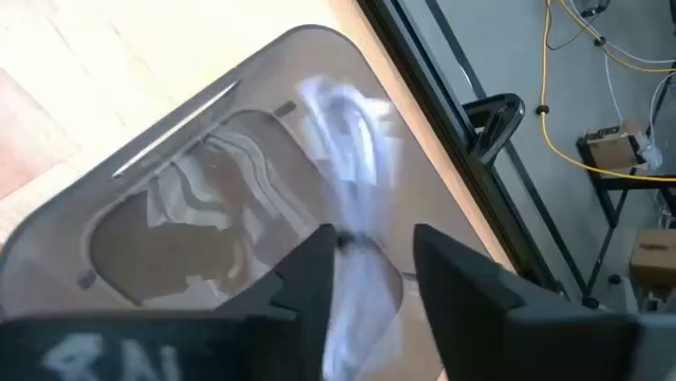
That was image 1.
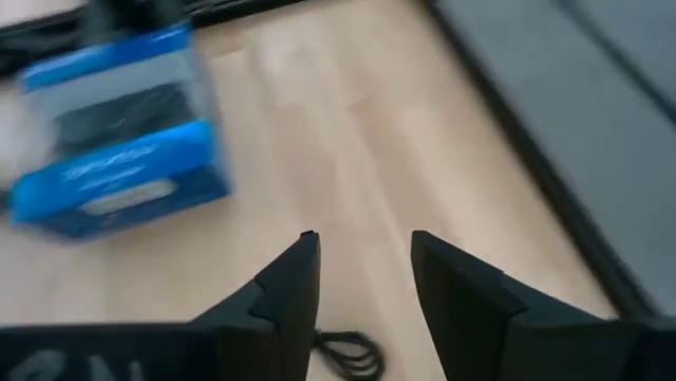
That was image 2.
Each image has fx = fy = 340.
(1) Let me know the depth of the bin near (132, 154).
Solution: 0.299m
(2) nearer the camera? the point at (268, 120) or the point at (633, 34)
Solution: the point at (268, 120)
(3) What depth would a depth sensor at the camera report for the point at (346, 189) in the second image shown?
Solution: 0.352m
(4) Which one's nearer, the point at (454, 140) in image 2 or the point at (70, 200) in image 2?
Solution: the point at (70, 200) in image 2
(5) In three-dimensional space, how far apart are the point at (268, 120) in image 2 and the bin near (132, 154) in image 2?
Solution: 0.145m
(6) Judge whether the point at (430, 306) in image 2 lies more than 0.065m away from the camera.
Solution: yes
